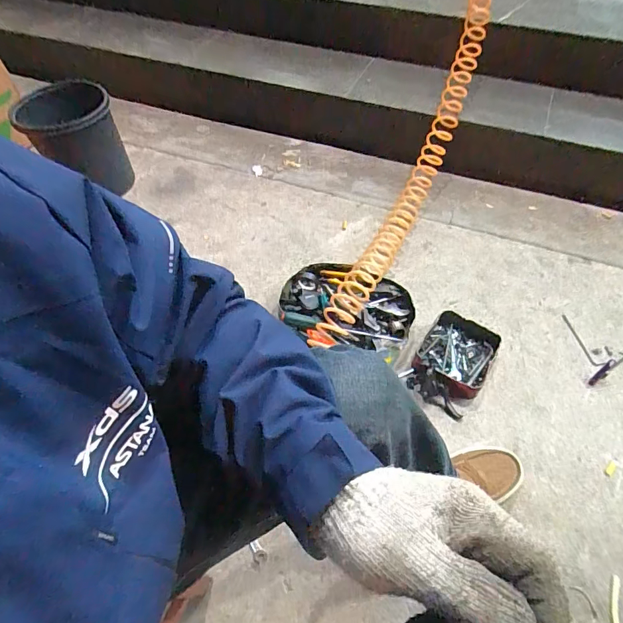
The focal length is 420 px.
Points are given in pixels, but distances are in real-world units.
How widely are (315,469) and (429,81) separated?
1295 mm

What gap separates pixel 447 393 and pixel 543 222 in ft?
1.946

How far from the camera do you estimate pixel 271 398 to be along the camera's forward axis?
1.007ft

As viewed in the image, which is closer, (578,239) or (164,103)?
(578,239)

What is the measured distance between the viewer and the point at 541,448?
0.816 meters

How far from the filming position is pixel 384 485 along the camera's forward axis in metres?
0.242

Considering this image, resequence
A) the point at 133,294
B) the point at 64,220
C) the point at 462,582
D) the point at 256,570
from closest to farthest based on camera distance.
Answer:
1. the point at 462,582
2. the point at 64,220
3. the point at 133,294
4. the point at 256,570

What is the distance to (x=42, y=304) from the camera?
21.0cm

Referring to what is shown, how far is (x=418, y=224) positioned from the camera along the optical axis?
1147 millimetres

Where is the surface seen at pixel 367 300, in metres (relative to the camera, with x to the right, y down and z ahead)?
(0.135, -0.023, 0.974)

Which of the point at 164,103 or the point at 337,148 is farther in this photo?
the point at 164,103

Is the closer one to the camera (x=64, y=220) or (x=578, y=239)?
(x=64, y=220)

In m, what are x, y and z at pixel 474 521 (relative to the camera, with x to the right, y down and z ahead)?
(0.089, 0.115, 0.222)

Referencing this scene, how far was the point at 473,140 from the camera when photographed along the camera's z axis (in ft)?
3.851

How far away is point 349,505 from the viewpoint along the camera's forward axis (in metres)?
0.239

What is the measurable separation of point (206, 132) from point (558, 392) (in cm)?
135.3

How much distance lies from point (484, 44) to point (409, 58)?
34.6 centimetres

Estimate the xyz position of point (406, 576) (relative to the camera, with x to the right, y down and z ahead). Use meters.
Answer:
(0.048, 0.132, 0.205)

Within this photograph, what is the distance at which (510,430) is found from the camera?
84.0cm

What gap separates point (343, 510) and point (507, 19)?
4.629ft

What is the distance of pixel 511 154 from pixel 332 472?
1.200m

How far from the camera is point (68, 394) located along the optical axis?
23.3 cm

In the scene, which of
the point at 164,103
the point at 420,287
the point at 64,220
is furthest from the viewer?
the point at 164,103
